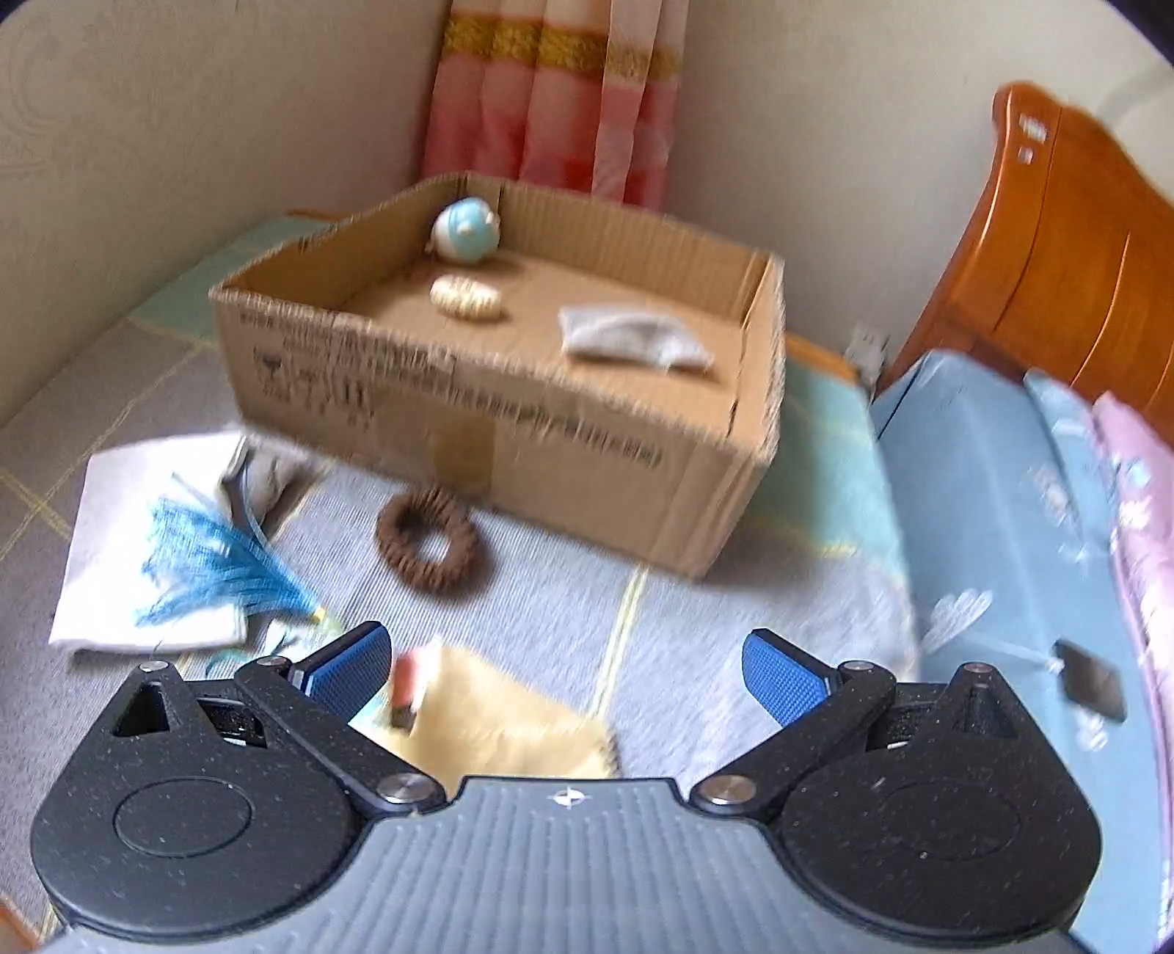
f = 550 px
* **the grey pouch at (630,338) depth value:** 30.1cm
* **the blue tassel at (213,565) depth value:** 17.9cm
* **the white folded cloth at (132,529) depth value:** 18.2cm
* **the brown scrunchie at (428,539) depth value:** 22.9cm
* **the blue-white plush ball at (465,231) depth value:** 34.0cm
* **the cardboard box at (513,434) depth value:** 20.4cm
